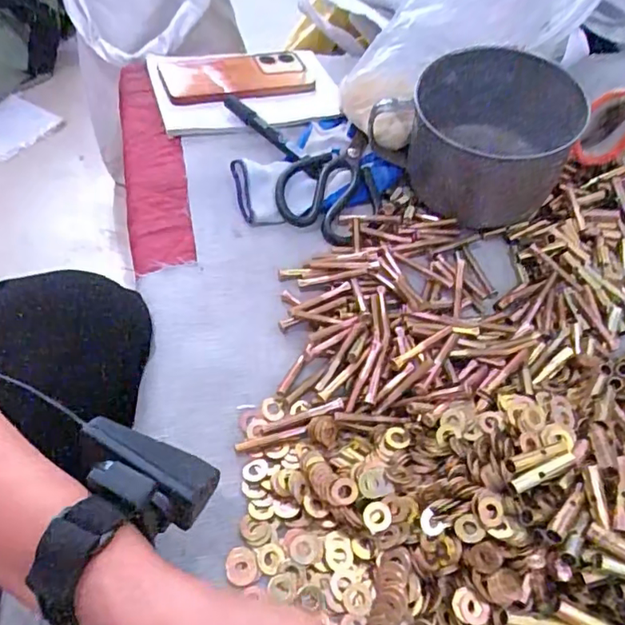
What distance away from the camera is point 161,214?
0.478 meters

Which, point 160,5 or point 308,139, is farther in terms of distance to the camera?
point 160,5

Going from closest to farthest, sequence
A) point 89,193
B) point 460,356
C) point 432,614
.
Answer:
point 432,614 → point 460,356 → point 89,193

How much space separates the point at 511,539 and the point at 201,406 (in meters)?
0.207

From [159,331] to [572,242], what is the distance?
1.168 feet

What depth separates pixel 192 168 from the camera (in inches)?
20.17

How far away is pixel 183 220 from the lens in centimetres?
48.0

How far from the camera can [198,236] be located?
470mm

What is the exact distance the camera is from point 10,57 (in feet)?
3.700

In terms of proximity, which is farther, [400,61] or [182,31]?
[182,31]

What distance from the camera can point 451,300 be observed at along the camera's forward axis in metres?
0.448

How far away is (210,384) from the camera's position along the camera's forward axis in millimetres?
382

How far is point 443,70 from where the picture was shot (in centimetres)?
48.6

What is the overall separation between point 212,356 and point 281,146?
241 millimetres

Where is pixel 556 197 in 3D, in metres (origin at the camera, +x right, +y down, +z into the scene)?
(0.223, -0.105, 0.506)

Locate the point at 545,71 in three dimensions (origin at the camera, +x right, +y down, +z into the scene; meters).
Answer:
(0.200, -0.207, 0.475)

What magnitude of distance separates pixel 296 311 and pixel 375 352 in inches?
2.86

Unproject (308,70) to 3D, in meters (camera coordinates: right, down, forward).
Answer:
(-0.005, -0.264, 0.604)

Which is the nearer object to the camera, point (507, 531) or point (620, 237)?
point (507, 531)

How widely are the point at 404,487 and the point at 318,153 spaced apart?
1.105 ft

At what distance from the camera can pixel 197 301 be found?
1.406 ft

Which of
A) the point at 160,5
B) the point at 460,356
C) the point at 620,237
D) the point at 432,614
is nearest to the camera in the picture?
the point at 432,614

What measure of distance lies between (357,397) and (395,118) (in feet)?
0.870
